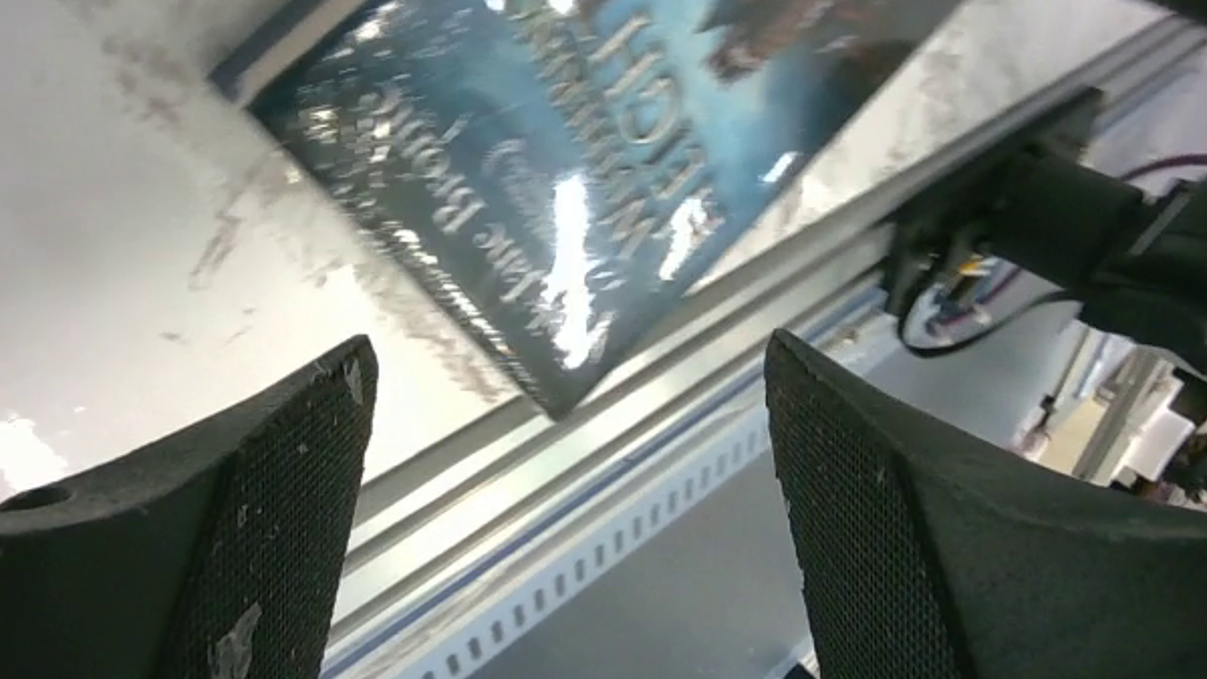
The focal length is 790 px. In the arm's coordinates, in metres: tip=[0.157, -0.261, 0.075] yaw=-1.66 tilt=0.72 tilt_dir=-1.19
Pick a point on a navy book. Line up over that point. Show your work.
Navy book: at (579, 95)
Where the gripper would land: (438, 244)
Offset right in the picture ≈ 0.040 m
Offset up in the picture ≈ 0.026 m
Picture right, in the arm's axes = (cos(yaw), sin(yaw)) = (cos(-1.66), sin(-1.66)) = (-0.089, -0.996)
Picture up, in the arm's axes = (-sin(yaw), cos(yaw)) = (0.996, -0.089)
Move = offset right × picture right + offset up × picture up = 0.040 × (-0.089, -0.996) + 0.026 × (0.996, -0.089) = (0.022, -0.042) m
New position = tip + move = (0.157, -0.261) + (0.022, -0.042) = (0.179, -0.303) m
Length of the move = √(0.022² + (-0.042)²) = 0.047 m
Lined up before moving (within 0.02 m)? 0.047 ≥ 0.02, so no
